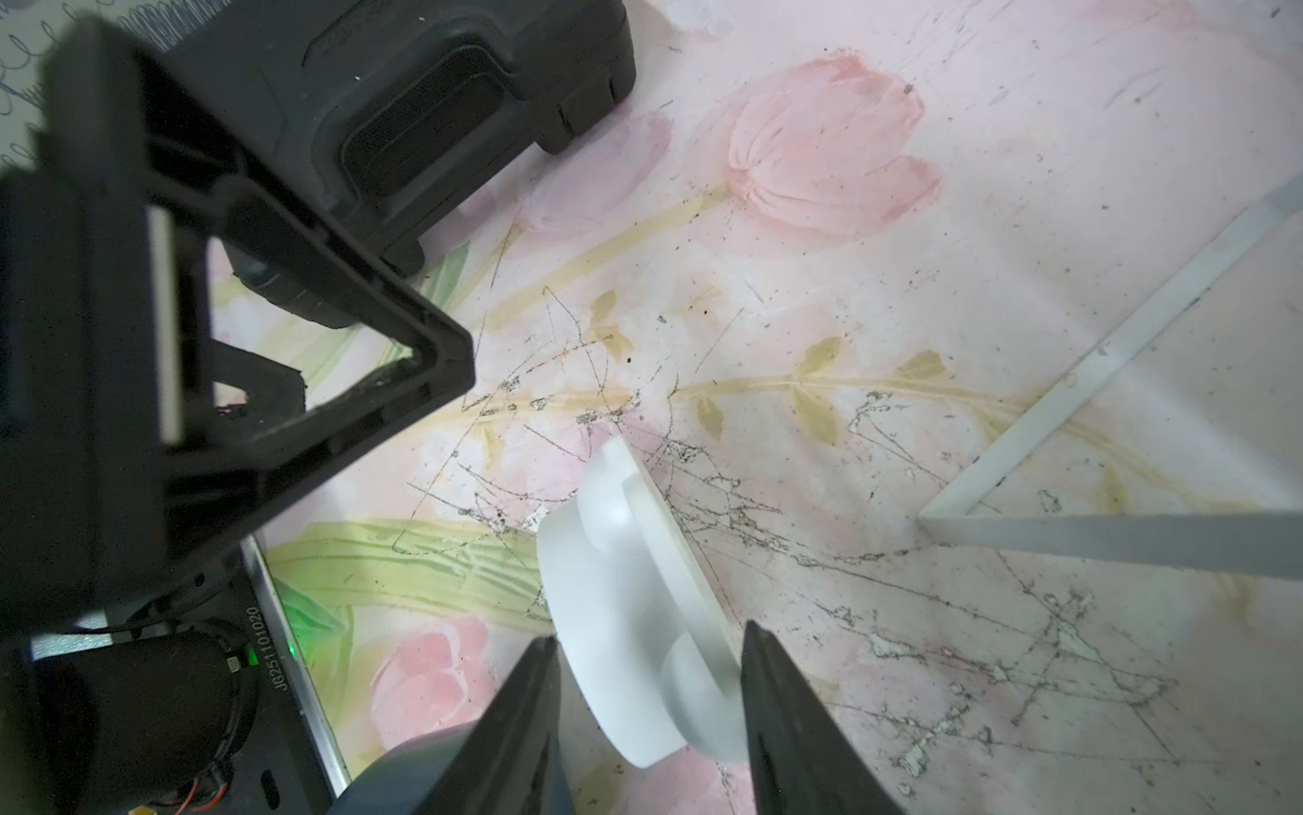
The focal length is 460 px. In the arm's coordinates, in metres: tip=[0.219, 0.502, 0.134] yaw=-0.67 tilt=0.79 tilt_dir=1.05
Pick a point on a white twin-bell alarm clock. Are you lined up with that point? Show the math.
White twin-bell alarm clock: pixel (627, 600)
Going straight down, the gripper lands at: (661, 640)
Gap right in the image ≈ -0.009 m
Gap up in the image ≈ 0.008 m
Image right, in the arm's axes = (cos(yaw), sin(yaw)) = (cos(-0.67), sin(-0.67)) = (0.784, -0.621)
Image up, in the arm's axes = (-sin(yaw), cos(yaw)) = (0.621, 0.784)
Move = gap right × image right + gap up × image up = -0.009 × (0.784, -0.621) + 0.008 × (0.621, 0.784) = (-0.002, 0.012) m
New position = tip + move = (0.219, 0.502) + (-0.002, 0.012) = (0.217, 0.514) m
Length of the move = √((-0.002)² + 0.012²) = 0.012 m
Lined up (within 0.02 m)? 0.012 < 0.02, so yes
